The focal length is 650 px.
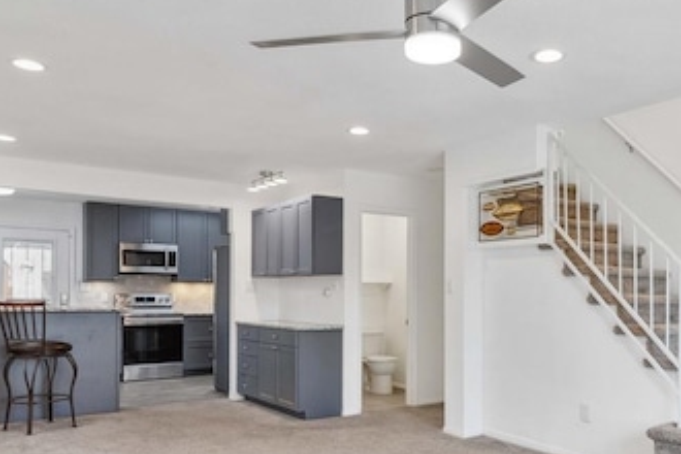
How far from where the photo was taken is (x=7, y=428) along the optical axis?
5.71 m

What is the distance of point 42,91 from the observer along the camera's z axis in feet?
14.4

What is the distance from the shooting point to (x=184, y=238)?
30.8ft

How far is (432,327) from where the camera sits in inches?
265

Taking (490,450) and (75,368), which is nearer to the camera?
(490,450)

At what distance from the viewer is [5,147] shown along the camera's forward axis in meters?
6.04

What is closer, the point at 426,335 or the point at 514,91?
the point at 514,91

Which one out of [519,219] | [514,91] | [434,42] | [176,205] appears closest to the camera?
[434,42]

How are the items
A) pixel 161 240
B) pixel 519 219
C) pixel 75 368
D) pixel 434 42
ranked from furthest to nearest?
pixel 161 240, pixel 75 368, pixel 519 219, pixel 434 42

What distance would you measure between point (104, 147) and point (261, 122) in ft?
5.50

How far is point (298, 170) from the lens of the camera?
21.6ft

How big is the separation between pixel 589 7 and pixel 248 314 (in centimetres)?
574

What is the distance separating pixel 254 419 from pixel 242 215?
2.49 m

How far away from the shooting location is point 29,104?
4.66m

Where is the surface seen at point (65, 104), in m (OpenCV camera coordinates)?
(-1.69, -0.74, 4.61)

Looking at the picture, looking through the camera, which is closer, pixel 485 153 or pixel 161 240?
pixel 485 153

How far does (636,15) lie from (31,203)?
8.01 metres

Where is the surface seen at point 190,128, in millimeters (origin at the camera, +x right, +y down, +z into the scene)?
(-1038, -680, 5099)

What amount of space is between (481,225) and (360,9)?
2.57 meters

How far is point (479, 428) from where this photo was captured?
4971 millimetres

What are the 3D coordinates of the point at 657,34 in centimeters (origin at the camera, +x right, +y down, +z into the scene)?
(147, -89, 293)

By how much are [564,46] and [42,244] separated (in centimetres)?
766

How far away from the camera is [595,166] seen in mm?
5384
